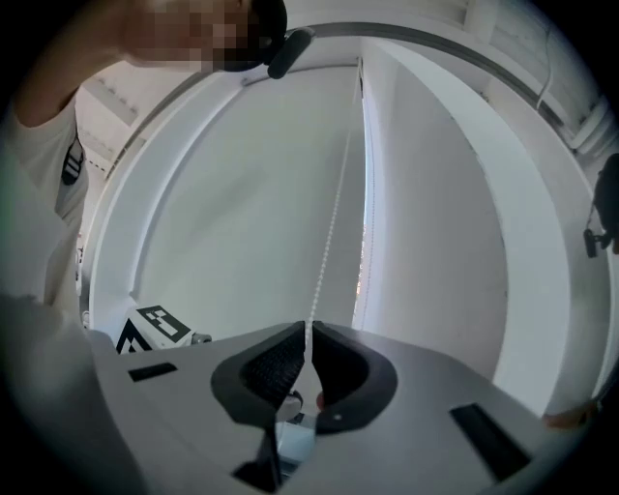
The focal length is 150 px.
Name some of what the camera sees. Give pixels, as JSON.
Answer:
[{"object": "chain", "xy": [323, 261]}]

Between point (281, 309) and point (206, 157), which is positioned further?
point (206, 157)

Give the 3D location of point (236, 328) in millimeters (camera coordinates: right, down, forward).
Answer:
(-139, 150, 239)

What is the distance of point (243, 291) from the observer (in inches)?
10.07

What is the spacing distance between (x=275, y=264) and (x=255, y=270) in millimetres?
40

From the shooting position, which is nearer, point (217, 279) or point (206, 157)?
point (217, 279)

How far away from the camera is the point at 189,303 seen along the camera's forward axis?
0.270 m

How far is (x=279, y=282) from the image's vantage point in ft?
0.816

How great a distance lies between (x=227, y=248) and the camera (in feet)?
0.935

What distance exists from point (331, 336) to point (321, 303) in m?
0.154

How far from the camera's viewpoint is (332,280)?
9.22 inches

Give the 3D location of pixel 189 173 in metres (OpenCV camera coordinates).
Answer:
(-0.439, -0.275, 0.406)

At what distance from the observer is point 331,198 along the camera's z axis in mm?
271

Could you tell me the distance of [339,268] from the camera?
0.237 metres

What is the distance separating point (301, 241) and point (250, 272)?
114mm

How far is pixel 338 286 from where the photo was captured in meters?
0.230

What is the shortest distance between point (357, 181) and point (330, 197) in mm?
68
